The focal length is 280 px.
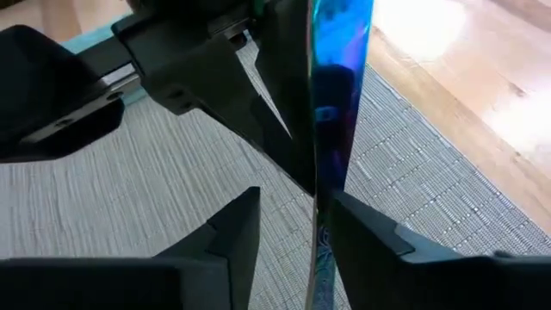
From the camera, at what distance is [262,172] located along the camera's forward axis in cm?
22.2

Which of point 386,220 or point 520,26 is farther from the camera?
point 520,26

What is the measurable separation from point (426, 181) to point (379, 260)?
0.16m

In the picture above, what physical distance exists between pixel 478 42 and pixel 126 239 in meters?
0.34

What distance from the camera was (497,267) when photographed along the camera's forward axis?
0.04 metres

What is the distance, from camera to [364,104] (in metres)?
0.24

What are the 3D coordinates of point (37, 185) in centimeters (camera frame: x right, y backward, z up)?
(-20.9, -24.4, -2.6)

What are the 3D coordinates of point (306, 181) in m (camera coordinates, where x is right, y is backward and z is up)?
(0.011, -0.102, -0.009)

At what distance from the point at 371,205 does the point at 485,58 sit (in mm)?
173

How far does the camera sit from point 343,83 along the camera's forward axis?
94 millimetres

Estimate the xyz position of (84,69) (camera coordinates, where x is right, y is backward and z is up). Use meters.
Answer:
(-0.066, -0.097, 0.030)

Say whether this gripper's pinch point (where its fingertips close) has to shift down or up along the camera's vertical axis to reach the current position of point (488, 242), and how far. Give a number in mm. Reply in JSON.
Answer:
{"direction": "down", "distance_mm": 38}

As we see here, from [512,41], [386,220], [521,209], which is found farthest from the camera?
[512,41]

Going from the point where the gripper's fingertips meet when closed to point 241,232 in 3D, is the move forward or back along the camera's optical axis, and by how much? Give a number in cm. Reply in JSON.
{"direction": "back", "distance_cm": 3.9}

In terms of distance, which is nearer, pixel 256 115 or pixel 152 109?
pixel 256 115

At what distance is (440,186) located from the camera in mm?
200

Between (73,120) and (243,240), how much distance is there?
0.09 m

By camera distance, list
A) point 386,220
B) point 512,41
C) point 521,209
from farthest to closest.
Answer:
point 512,41, point 521,209, point 386,220

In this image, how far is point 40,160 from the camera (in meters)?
0.11

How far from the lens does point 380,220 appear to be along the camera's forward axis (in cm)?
7.6

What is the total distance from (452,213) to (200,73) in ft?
0.62

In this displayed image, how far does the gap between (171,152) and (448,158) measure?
0.22 m

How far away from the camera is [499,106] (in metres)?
0.22

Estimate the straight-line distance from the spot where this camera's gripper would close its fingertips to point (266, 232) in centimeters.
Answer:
9.9

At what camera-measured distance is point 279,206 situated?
0.681 ft

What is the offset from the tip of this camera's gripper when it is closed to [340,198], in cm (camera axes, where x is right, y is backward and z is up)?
(1.1, 1.5, 0.4)

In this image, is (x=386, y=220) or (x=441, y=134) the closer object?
(x=386, y=220)
